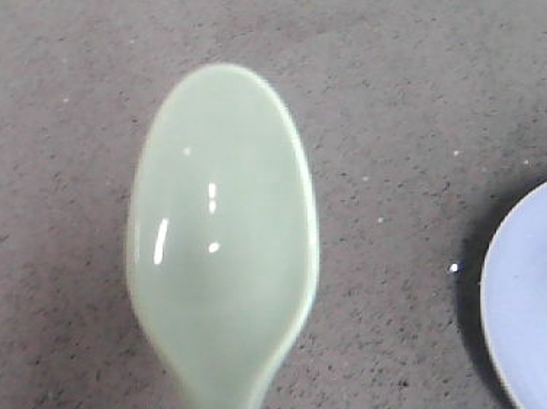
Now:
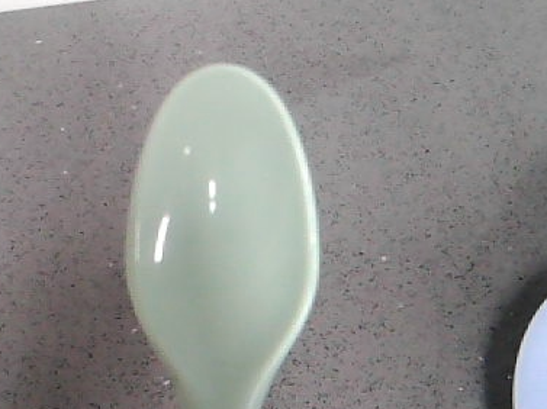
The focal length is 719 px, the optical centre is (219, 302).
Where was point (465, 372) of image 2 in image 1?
[438, 278]
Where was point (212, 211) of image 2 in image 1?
moved
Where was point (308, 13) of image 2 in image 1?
out of view
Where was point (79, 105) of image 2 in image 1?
[79, 39]
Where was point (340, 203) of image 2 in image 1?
[325, 129]
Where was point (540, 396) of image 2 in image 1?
[506, 296]
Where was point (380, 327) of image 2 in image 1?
[360, 239]
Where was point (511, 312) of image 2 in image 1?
[483, 226]
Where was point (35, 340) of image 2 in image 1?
[37, 248]
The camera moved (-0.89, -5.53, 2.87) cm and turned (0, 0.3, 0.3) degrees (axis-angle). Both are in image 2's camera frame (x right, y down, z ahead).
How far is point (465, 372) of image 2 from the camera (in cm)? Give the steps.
In image 1: (438, 278)
Lens distortion: small
Corrected for the turn = (438, 278) rotated by (0, -0.3, -0.3) degrees = (434, 277)
Parallax in y = 277 - 372 = -95 px
Pixels from centre = 277 - 302 = -25 px
Depth = (focal length × move down - pixels from centre × move ahead) / parallax = (719 × (-5.53) - (-25) × 2.87) / (-95) = (-3976.07 - (-71.75)) / (-95) = -3904.32 / (-95) = 41.1 cm
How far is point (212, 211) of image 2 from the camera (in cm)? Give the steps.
In image 1: it moved, so can't triangulate
Depth ≈ 13.0 cm
